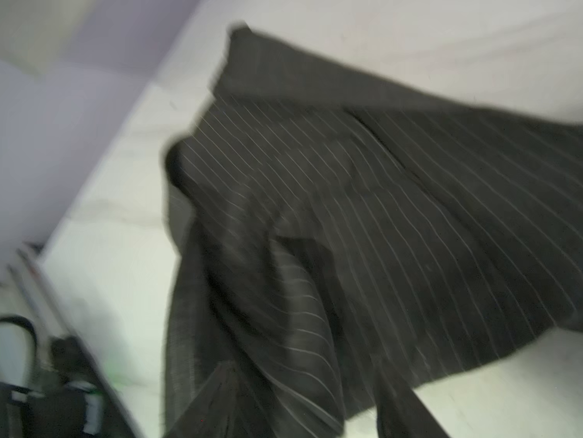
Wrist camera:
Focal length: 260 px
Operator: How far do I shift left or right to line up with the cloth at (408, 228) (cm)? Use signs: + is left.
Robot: -9.4
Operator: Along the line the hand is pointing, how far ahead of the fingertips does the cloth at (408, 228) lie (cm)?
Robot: 13.7
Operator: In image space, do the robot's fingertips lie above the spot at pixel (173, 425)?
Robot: yes
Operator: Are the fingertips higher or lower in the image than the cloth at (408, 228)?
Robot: lower
